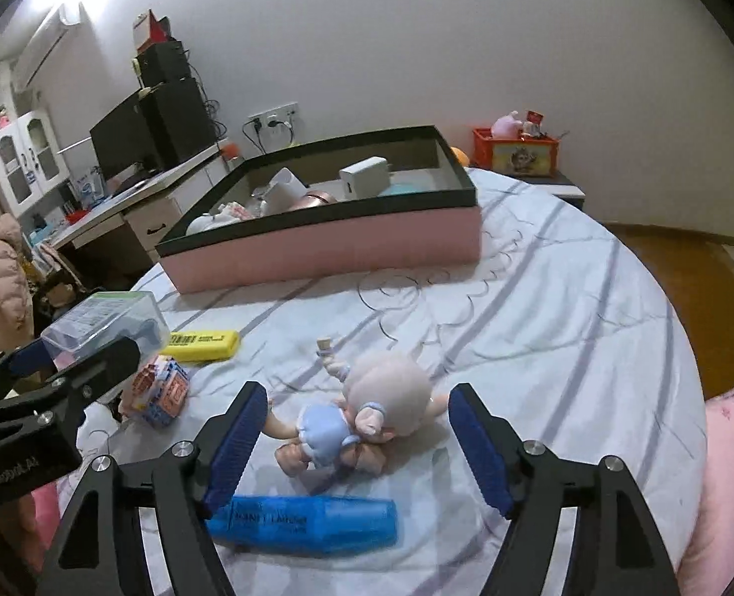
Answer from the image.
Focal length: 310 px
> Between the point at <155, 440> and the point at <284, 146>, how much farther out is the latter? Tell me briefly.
Roughly 1.115 m.
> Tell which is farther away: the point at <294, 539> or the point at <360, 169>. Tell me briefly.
I'd go with the point at <360, 169>.
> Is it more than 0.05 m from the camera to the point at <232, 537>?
yes
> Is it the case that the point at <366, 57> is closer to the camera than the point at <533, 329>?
no
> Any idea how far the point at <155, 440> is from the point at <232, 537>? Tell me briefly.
Just about 0.093 m.
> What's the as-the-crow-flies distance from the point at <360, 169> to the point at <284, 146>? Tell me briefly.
About 1.175 m, straight-line.
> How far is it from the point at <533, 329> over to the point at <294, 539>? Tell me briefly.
Around 0.164 m.
